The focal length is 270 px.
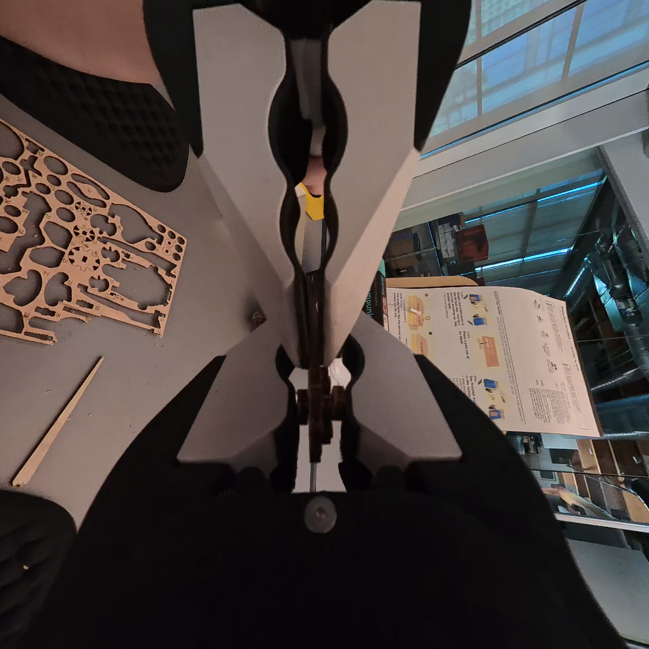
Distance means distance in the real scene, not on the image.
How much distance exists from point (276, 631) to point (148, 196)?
39.2cm

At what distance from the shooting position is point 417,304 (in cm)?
57.6

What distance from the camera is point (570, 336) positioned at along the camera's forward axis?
1.901ft

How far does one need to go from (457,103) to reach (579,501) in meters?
5.473

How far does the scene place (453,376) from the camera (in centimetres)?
51.2

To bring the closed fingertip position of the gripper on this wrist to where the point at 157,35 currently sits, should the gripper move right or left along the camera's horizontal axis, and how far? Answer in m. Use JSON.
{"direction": "left", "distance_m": 0.044}

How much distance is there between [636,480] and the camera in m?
3.116

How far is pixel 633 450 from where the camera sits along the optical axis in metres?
4.015

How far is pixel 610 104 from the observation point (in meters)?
2.517

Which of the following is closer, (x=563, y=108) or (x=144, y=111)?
(x=144, y=111)

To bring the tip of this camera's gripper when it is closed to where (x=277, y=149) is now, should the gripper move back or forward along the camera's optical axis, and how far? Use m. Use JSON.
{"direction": "back", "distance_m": 0.076}

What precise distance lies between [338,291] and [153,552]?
6.3 cm

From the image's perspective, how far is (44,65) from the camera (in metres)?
0.228

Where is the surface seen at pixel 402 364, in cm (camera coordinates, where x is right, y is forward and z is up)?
(2.6, 9.1, -1.3)

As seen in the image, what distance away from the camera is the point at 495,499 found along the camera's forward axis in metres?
0.056

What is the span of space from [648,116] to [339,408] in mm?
4026

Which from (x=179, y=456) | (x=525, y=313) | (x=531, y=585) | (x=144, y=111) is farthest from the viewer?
(x=525, y=313)

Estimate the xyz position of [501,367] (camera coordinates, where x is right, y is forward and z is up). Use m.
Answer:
(0.328, 0.505, -0.081)

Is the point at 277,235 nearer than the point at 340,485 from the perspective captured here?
Yes

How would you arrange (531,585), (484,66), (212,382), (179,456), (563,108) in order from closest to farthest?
(531,585)
(179,456)
(212,382)
(484,66)
(563,108)

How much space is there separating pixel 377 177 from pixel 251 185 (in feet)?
0.110

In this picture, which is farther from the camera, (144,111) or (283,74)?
(144,111)

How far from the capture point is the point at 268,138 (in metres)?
0.074

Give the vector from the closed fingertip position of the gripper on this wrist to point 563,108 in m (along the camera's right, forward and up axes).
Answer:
(2.257, 2.418, 2.028)

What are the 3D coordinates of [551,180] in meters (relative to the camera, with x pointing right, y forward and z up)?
(2.404, 2.884, 1.527)

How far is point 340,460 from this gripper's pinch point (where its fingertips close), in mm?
580

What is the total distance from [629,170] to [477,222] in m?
1.780
